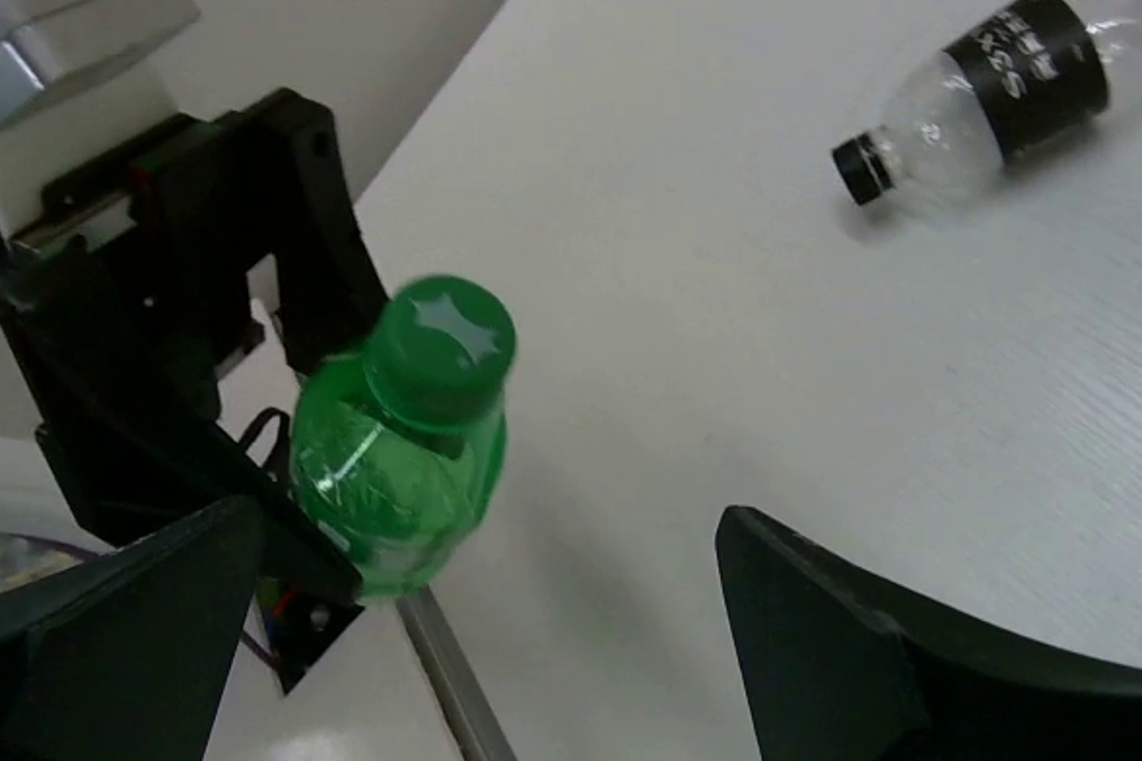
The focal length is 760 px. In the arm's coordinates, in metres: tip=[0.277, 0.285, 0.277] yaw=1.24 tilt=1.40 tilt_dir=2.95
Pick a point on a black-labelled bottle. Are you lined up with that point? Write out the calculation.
Black-labelled bottle: at (1053, 59)
Going straight down, the gripper lands at: (872, 683)
Gap right in the picture ~ 0.135 m
Gap up in the picture ~ 0.227 m
Picture right, in the arm's axes = (cos(yaw), sin(yaw)) = (cos(1.24), sin(1.24)) = (0.325, 0.946)
Picture up, in the arm's axes = (-sin(yaw), cos(yaw)) = (-0.946, 0.325)
Move = gap right * picture right + gap up * picture up = 0.135 * (0.325, 0.946) + 0.227 * (-0.946, 0.325) = (-0.171, 0.201) m
Target = tip + move = (0.277, 0.285) + (-0.171, 0.201) = (0.106, 0.486) m
Distance to move = sqrt((-0.171)**2 + 0.201**2) = 0.264 m
Lined up (within 0.02 m)? 0.264 >= 0.02, so no
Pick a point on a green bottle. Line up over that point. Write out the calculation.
Green bottle: at (397, 426)
Going straight down, the gripper lands at: (872, 683)
Gap right in the picture ~ -0.038 m
Gap up in the picture ~ 0.036 m
Picture right, in the arm's axes = (cos(yaw), sin(yaw)) = (cos(1.24), sin(1.24)) = (0.325, 0.946)
Picture up, in the arm's axes = (-sin(yaw), cos(yaw)) = (-0.946, 0.325)
Move = gap right * picture right + gap up * picture up = -0.038 * (0.325, 0.946) + 0.036 * (-0.946, 0.325) = (-0.046, -0.024) m
Target = tip + move = (0.277, 0.285) + (-0.046, -0.024) = (0.231, 0.261) m
Distance to move = sqrt((-0.046)**2 + (-0.024)**2) = 0.052 m
Lined up already (within 0.02 m)? 0.052 >= 0.02, so no
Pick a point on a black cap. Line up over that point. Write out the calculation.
Black cap: at (859, 164)
Going straight down, the gripper lands at: (872, 683)
Gap right in the picture ~ 0.054 m
Gap up in the picture ~ 0.229 m
Picture right, in the arm's axes = (cos(yaw), sin(yaw)) = (cos(1.24), sin(1.24)) = (0.325, 0.946)
Picture up, in the arm's axes = (-sin(yaw), cos(yaw)) = (-0.946, 0.325)
Move = gap right * picture right + gap up * picture up = 0.054 * (0.325, 0.946) + 0.229 * (-0.946, 0.325) = (-0.199, 0.126) m
Target = tip + move = (0.277, 0.285) + (-0.199, 0.126) = (0.078, 0.411) m
Distance to move = sqrt((-0.199)**2 + 0.126**2) = 0.236 m
Lined up already (within 0.02 m)? 0.236 >= 0.02, so no
